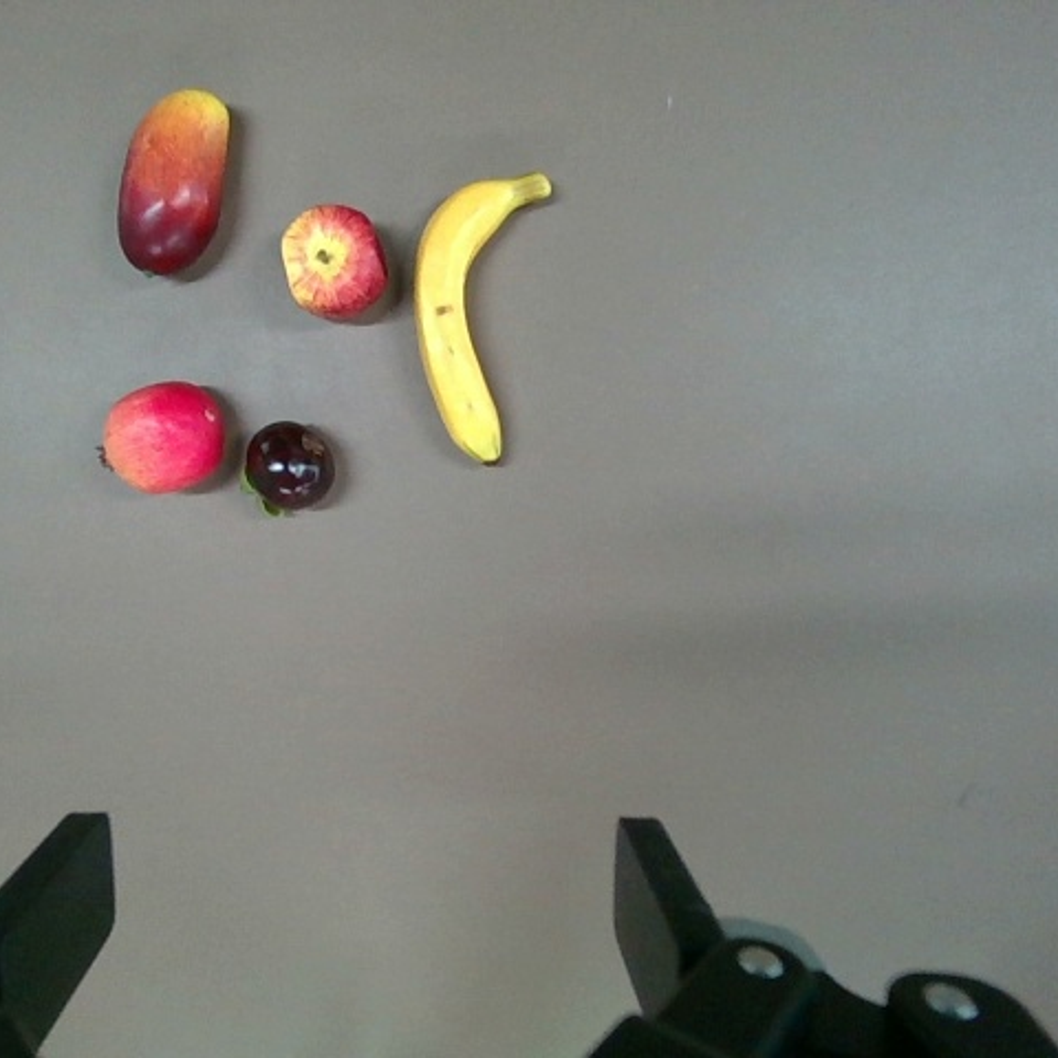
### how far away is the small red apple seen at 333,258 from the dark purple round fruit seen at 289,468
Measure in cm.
13.6 centimeters

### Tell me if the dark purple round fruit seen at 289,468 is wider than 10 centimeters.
No

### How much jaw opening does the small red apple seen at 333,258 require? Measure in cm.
6.1 centimeters

